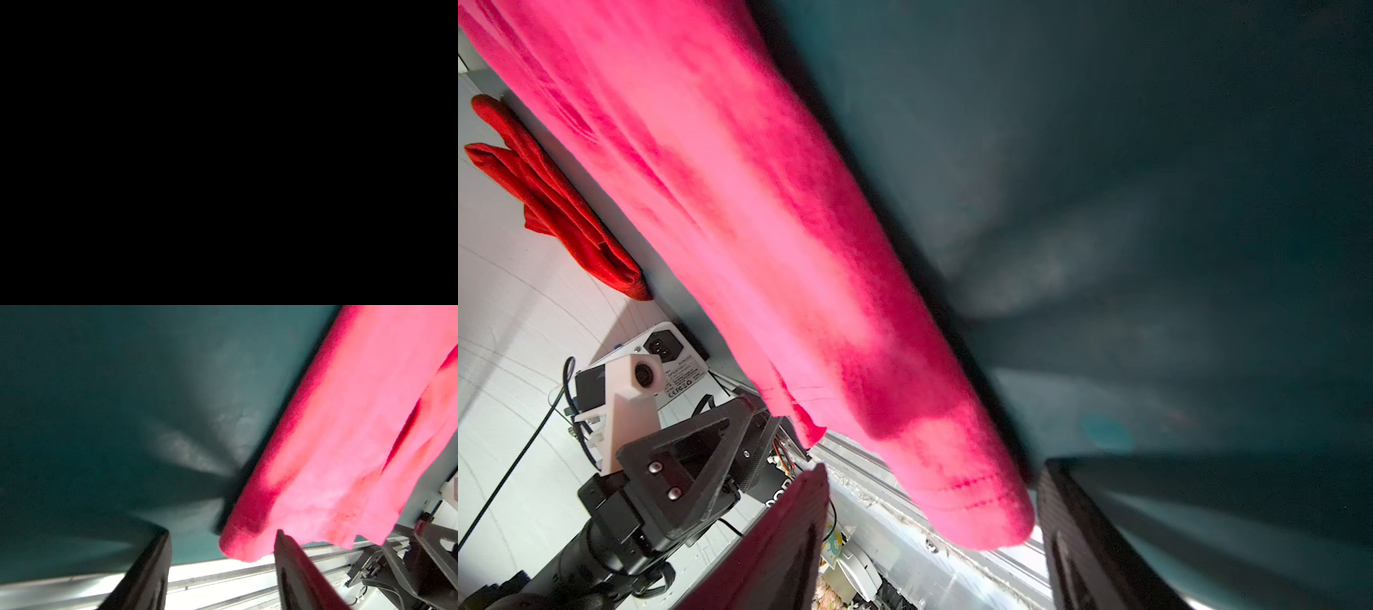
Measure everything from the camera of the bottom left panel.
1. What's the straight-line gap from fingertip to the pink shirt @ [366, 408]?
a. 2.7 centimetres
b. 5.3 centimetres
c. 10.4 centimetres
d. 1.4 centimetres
c.
